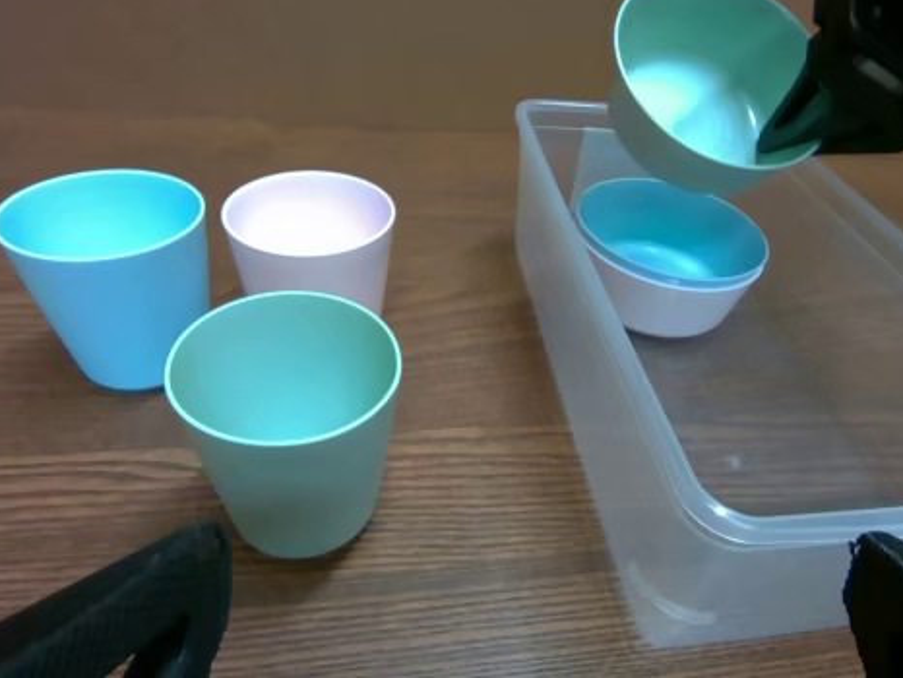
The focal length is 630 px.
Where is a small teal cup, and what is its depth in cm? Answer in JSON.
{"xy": [281, 384], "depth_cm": 26.3}
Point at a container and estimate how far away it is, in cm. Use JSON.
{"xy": [863, 413], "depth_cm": 35.1}
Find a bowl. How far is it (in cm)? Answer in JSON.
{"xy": [712, 41], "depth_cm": 35.3}
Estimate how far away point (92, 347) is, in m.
0.275
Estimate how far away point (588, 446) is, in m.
0.292
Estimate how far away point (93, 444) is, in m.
0.274
